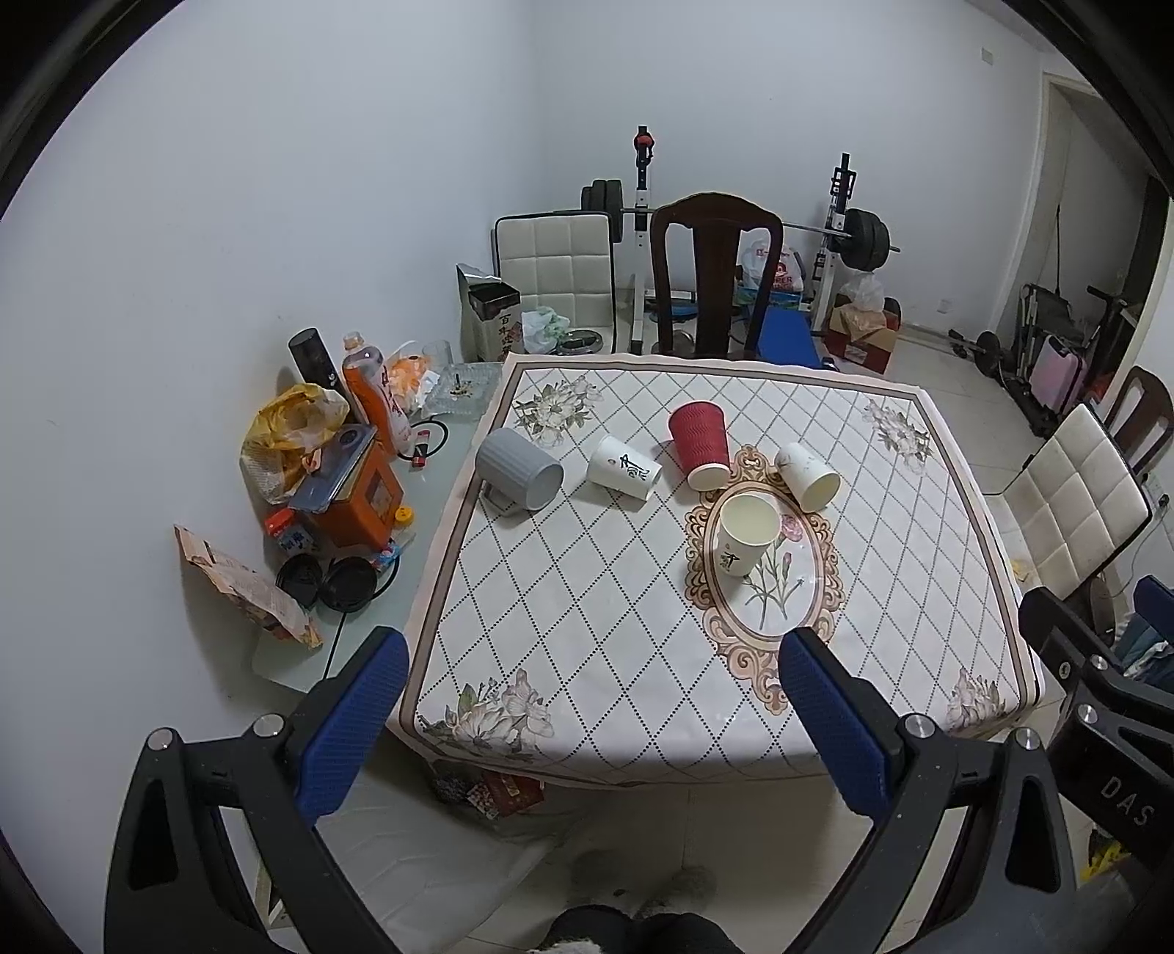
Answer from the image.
Dragging the mouse pointer from the plain white cup at column 805, row 472 to the white printed cup at column 621, row 468 in this image, which way would it move, left or right?
Answer:
left
A vertical line sweeps across the photo from left to right. Which does it reach last, the grey mug at column 523, row 475 or the plain white cup at column 805, row 472?
Answer:
the plain white cup
